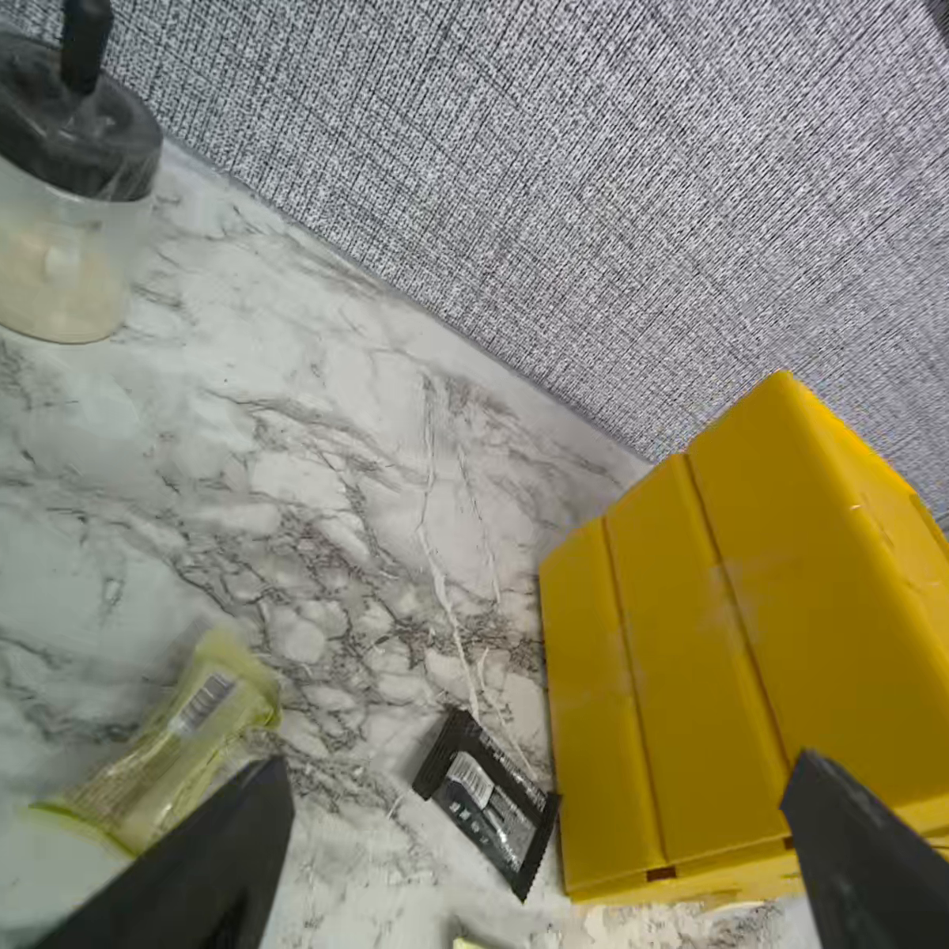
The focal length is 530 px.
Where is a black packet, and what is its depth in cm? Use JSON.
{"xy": [491, 799], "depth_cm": 27.2}
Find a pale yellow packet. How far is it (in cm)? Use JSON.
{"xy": [148, 788], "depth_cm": 19.0}
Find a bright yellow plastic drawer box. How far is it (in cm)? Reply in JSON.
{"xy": [765, 610], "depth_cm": 25.2}
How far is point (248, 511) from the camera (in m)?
0.293
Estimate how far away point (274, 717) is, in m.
0.230
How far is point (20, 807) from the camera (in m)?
0.183
